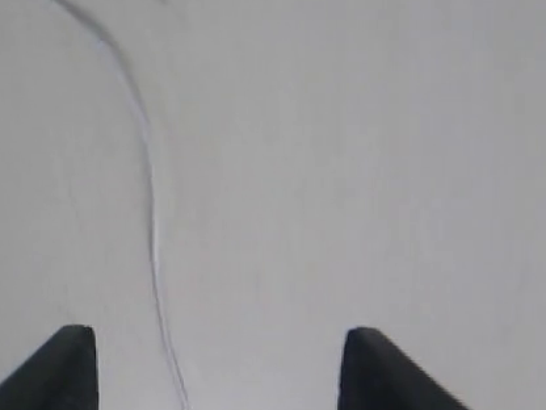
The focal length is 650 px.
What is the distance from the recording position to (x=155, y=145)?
0.197 metres

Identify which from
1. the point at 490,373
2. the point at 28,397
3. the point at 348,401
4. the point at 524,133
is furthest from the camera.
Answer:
the point at 490,373

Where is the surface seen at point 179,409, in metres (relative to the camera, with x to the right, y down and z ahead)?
(-0.033, 0.072, 0.227)

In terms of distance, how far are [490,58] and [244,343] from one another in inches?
4.92

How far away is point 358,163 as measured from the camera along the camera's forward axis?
0.216 meters

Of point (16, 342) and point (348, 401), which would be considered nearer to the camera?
point (348, 401)

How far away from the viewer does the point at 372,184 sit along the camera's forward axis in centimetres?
22.0

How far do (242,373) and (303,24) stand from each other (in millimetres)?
120

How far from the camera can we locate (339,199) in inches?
8.59

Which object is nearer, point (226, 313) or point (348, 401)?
point (348, 401)

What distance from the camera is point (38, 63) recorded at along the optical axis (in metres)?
0.181

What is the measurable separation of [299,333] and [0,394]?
0.151 metres

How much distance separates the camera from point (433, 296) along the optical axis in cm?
24.0

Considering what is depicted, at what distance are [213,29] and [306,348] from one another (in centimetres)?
11.5

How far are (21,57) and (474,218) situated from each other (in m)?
0.159

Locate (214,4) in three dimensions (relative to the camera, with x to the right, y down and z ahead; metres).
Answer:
(-0.017, -0.059, 0.190)

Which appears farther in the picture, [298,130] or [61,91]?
[298,130]

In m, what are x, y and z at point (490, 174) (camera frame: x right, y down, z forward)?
(0.074, -0.011, 0.230)

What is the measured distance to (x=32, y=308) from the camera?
20.2cm

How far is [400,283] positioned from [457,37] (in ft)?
0.279

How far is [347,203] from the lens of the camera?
0.220 meters

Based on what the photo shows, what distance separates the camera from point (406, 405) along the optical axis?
0.299 feet

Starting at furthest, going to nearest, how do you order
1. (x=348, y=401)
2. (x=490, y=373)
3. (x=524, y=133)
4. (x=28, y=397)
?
(x=490, y=373)
(x=524, y=133)
(x=348, y=401)
(x=28, y=397)
